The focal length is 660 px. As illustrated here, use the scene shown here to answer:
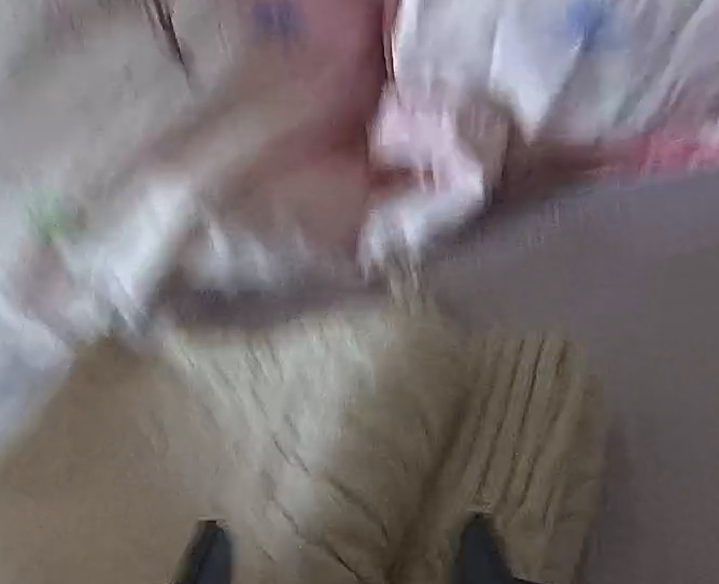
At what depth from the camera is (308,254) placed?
0.265 metres

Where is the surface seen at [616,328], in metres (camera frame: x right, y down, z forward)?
(0.075, 0.009, 0.183)

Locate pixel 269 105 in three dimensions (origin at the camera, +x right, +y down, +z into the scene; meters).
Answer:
(-0.035, -0.074, 0.254)

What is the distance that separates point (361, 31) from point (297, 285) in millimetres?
107

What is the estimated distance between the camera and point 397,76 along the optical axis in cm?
24.5

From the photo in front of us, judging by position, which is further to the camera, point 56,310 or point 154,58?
point 56,310

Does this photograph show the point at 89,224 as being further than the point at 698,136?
Yes

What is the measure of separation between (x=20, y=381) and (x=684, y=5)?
382 millimetres

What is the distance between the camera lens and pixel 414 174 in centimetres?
25.6

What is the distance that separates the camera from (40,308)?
0.309m

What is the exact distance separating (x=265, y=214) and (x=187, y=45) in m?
0.075

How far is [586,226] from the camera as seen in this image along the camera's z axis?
21.7 cm

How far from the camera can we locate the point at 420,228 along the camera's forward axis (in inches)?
9.75

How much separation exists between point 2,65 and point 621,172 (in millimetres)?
250

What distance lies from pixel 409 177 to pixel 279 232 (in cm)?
5.6

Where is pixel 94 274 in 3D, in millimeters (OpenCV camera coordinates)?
(-123, -10, 293)

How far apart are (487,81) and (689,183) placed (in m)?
0.080

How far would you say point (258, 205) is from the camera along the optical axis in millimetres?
259

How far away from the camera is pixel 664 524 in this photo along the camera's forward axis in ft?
0.453

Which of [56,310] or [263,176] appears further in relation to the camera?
[56,310]

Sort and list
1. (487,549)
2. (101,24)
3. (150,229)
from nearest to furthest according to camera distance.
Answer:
(487,549), (101,24), (150,229)

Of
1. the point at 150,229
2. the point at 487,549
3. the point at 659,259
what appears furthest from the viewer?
the point at 150,229

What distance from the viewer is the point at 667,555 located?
133 mm
